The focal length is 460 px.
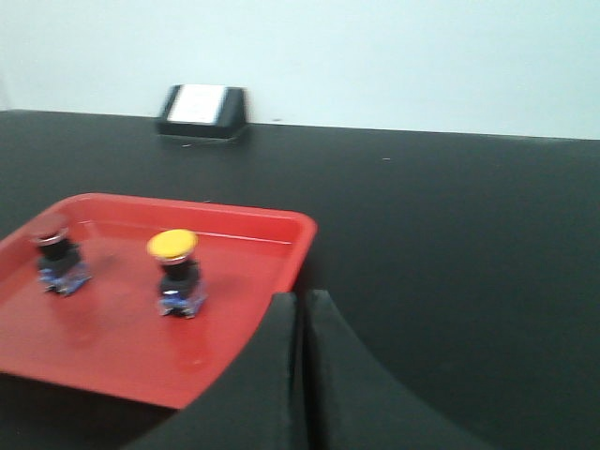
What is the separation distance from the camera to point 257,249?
1.730ft

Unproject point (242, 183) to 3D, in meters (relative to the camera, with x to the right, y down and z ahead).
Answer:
(-0.081, -0.041, 0.678)

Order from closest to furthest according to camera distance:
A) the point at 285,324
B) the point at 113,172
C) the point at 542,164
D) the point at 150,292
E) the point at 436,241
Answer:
the point at 285,324 → the point at 150,292 → the point at 436,241 → the point at 542,164 → the point at 113,172

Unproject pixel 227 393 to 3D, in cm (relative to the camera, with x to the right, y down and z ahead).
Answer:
(-1.1, 2.8, 7.3)

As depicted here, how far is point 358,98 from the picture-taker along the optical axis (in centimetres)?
82.1

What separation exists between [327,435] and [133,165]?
736 mm

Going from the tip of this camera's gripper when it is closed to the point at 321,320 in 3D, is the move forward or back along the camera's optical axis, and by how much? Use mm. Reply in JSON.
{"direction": "back", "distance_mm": 21}

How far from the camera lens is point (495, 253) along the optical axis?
1.647ft

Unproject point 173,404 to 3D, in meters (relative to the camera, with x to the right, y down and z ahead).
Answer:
(-0.085, 0.133, 0.321)

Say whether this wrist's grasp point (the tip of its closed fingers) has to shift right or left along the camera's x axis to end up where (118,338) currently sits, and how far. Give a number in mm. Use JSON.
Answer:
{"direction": "left", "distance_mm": 159}

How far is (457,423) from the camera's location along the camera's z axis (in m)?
0.333

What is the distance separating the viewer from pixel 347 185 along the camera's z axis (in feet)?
2.153

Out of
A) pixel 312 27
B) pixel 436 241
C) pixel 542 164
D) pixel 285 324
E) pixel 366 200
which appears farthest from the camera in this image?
pixel 312 27

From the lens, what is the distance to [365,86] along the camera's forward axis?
806 millimetres

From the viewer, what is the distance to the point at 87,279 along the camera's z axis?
491 millimetres

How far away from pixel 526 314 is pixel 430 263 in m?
0.104

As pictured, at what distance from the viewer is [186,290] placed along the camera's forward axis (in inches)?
16.53

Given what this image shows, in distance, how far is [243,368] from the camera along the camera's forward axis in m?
0.081

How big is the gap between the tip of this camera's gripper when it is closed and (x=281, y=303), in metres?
0.013

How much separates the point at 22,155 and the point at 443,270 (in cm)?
72.3

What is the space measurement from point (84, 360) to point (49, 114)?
76.9 cm

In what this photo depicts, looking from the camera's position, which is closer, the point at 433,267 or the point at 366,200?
the point at 433,267

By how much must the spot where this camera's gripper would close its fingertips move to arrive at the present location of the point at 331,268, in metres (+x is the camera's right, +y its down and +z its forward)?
(0.036, 0.031, 0.372)

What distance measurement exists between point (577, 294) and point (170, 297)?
1.252ft

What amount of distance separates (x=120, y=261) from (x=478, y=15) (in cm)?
61.7

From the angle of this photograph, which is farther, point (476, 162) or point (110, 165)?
point (110, 165)

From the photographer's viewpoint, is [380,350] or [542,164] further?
[542,164]
